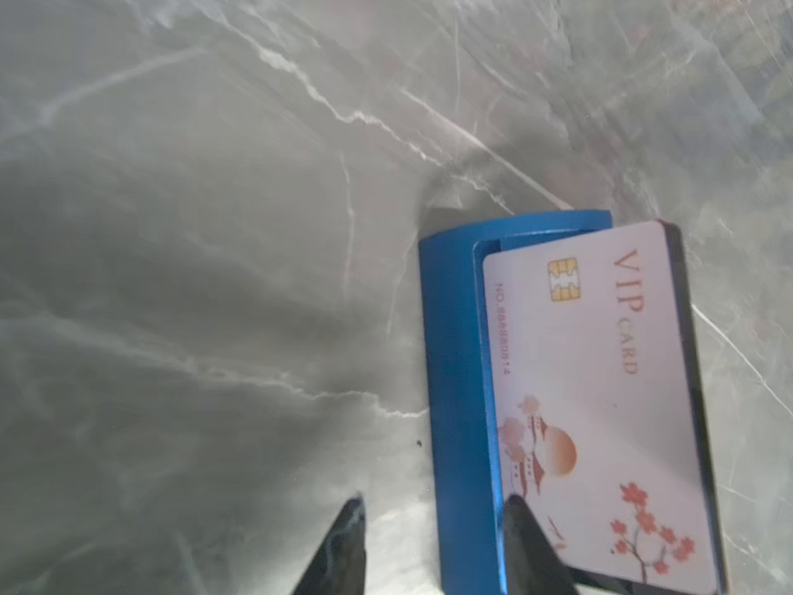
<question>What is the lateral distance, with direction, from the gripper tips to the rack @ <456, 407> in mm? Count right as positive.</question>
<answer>3</answer>
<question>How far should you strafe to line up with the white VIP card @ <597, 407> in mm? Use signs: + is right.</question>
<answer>40</answer>
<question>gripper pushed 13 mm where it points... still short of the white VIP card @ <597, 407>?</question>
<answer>Yes.</answer>
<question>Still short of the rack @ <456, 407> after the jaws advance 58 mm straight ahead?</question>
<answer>No.</answer>
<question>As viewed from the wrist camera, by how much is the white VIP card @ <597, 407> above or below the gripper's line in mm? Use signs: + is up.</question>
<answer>8</answer>
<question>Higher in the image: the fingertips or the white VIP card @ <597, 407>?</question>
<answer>The white VIP card @ <597, 407>.</answer>
